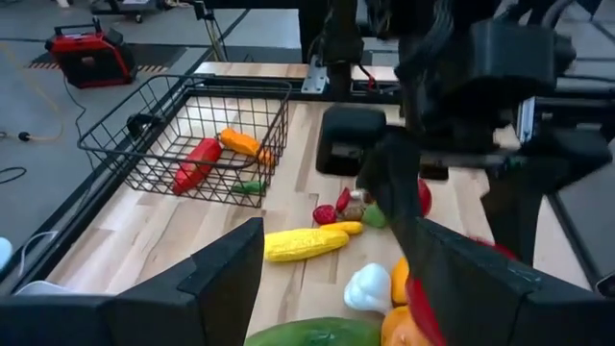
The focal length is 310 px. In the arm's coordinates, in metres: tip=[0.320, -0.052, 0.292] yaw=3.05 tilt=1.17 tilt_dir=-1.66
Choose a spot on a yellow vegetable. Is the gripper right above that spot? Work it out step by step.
Yellow vegetable: at (306, 243)
Where the gripper would land: below the picture
Error right in the picture ≈ -0.019 m
Error up in the picture ≈ 0.177 m
Picture right, in the arm's axes = (cos(yaw), sin(yaw)) = (cos(3.05), sin(3.05)) = (-0.996, 0.091)
Picture up, in the arm's axes = (-sin(yaw), cos(yaw)) = (-0.091, -0.996)
Move = error right × picture right + error up × picture up = -0.019 × (-0.996, 0.091) + 0.177 × (-0.091, -0.996) = (0.003, -0.178) m
Target = tip + move = (0.320, -0.052) + (0.003, -0.178) = (0.323, -0.230) m
Distance to move = √(0.003² + (-0.178)²) = 0.178 m
Lined up (within 0.02 m)? 0.178 ≥ 0.02, so no
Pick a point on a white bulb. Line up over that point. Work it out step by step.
White bulb: at (370, 289)
Where the gripper would land: below the picture
Error right in the picture ≈ 0.054 m
Error up in the picture ≈ 0.100 m
Picture right, in the arm's axes = (cos(yaw), sin(yaw)) = (cos(3.05), sin(3.05)) = (-0.996, 0.091)
Picture up, in the arm's axes = (-sin(yaw), cos(yaw)) = (-0.091, -0.996)
Move = error right × picture right + error up × picture up = 0.054 × (-0.996, 0.091) + 0.100 × (-0.091, -0.996) = (-0.063, -0.095) m
Target = tip + move = (0.320, -0.052) + (-0.063, -0.095) = (0.257, -0.147) m
Distance to move = √((-0.063)² + (-0.095)²) = 0.114 m
Lined up to begin with (within 0.02 m)? 0.114 ≥ 0.02, so no
